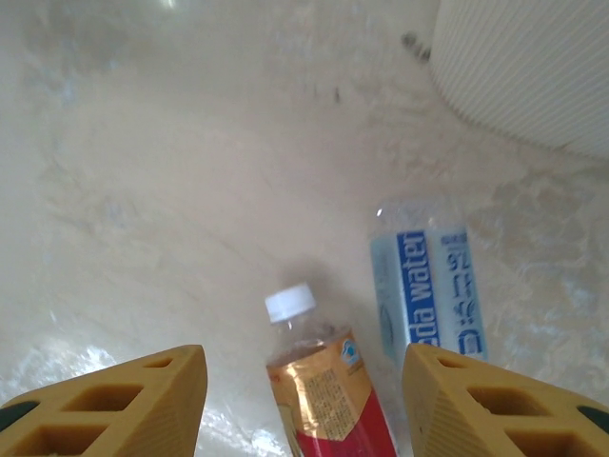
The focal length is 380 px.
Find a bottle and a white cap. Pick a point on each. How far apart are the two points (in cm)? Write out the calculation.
Bottle: pixel (330, 413), depth: about 20.2 cm
White cap: pixel (295, 300), depth: about 22.7 cm
Difference in the image plane: about 6.0 cm
Depth difference = 22.7 - 20.2 = 2.5 cm
Total distance = sqrt(difference in the image plane^2 + depth difference^2) = sqrt(6.0^2 + 2.5^2) = 6.5 cm
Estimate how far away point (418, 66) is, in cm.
28.7
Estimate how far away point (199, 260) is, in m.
0.276
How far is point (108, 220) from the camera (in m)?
0.284
